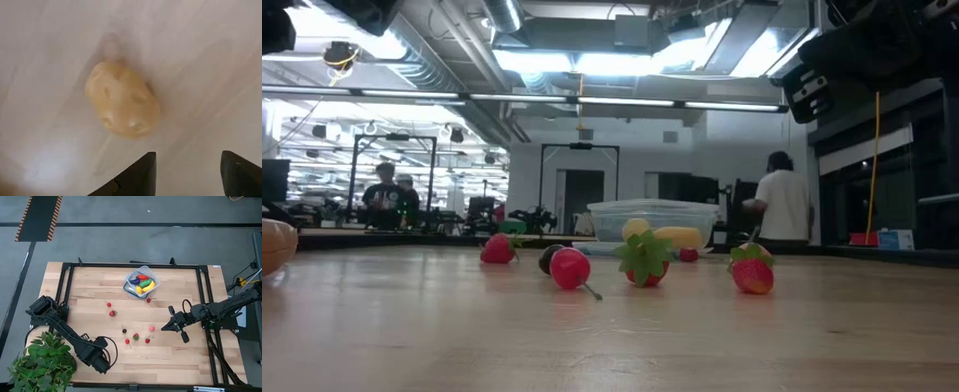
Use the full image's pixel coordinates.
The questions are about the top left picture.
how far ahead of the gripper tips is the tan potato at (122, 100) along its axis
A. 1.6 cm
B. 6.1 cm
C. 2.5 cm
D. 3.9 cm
D. 3.9 cm
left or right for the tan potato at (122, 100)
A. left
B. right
A. left
